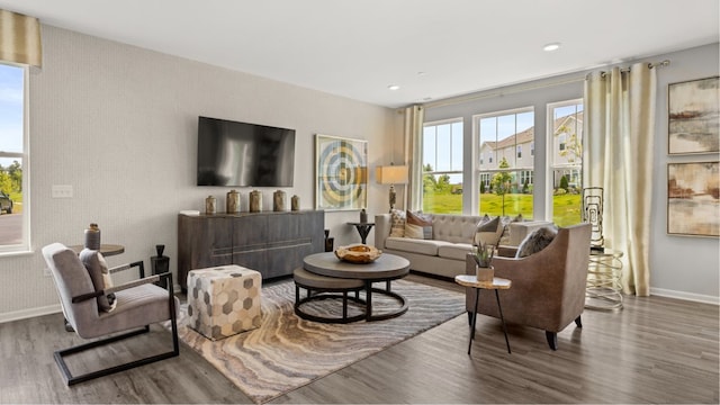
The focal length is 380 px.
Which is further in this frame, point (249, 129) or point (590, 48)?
point (249, 129)

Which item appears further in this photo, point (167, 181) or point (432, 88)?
point (432, 88)

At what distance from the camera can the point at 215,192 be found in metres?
4.68

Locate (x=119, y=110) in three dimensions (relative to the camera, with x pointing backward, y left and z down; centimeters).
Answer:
(-389, 244, -93)

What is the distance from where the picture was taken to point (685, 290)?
4117 millimetres

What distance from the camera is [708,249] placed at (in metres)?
3.99

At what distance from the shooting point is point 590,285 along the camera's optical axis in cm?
413

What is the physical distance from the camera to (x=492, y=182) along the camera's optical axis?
5.73 m

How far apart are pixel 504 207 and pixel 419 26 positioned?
313 centimetres

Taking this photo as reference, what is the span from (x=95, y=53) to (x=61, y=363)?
2893 mm

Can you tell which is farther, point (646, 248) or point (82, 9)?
point (646, 248)

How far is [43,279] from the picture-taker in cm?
351

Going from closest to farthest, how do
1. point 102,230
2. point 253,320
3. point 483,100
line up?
point 253,320 → point 102,230 → point 483,100

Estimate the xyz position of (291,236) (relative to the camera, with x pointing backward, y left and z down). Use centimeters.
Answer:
(-487, 87, 44)

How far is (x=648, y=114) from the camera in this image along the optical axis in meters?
4.20

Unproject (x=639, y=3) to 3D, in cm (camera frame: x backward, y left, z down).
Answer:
(-307, -224, -159)

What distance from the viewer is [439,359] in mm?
2617

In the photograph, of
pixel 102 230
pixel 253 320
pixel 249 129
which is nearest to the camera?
pixel 253 320

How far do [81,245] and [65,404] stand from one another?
194 centimetres

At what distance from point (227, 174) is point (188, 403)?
10.1ft

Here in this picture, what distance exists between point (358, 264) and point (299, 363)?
117cm

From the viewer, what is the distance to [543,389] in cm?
221

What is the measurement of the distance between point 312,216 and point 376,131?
229 centimetres
